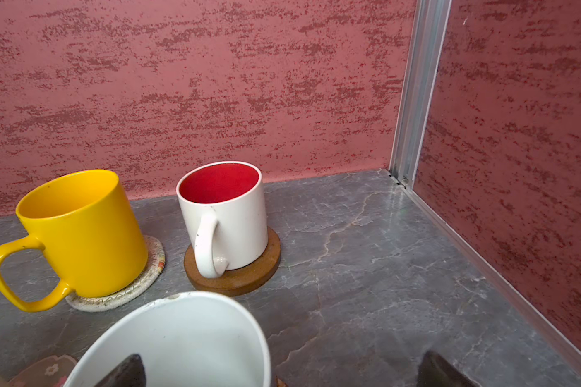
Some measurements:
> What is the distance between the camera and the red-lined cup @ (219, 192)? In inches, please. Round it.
About 12 inches
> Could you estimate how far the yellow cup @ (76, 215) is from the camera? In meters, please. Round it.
About 0.23 meters
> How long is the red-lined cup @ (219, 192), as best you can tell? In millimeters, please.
About 110 millimeters
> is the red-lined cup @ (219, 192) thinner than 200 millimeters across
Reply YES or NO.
YES
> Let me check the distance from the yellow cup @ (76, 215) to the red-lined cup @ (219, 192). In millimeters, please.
About 135 millimeters
